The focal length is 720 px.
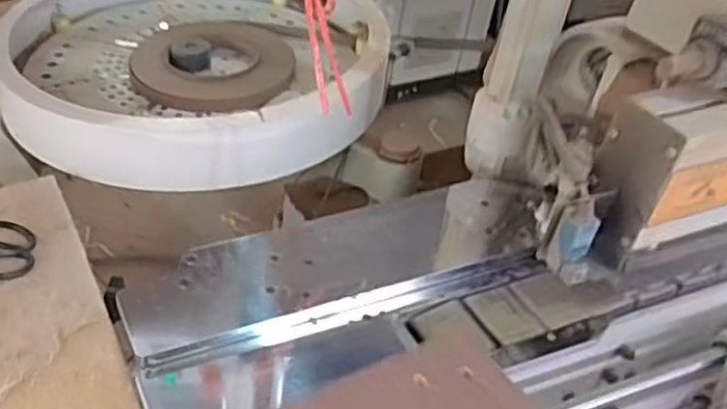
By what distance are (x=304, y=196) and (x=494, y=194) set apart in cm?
52.1

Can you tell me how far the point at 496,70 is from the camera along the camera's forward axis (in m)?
0.97

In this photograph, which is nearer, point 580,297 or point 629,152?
point 629,152

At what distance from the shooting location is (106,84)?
1151 millimetres

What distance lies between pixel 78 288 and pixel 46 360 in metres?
0.11

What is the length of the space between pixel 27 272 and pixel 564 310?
64.3 cm

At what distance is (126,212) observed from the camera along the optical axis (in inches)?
88.79

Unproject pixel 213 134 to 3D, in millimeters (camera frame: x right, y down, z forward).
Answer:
(-207, -96, 958)

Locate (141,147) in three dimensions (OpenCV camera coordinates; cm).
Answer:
(-30.9, -8.0, 95.3)

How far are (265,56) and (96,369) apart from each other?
0.67 meters

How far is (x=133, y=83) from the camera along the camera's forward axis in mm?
1149

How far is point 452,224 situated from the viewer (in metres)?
1.15

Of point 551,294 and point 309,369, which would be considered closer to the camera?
point 309,369

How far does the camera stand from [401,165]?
1136 mm

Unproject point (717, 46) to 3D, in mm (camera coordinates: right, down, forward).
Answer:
(318, -146, 746)

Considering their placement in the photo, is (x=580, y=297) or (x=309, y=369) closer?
(x=309, y=369)

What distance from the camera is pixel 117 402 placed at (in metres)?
0.70

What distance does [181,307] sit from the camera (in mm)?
788

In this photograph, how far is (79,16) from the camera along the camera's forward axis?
52.17 inches

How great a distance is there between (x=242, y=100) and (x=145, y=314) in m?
0.49

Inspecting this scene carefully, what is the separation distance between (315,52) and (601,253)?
390 mm
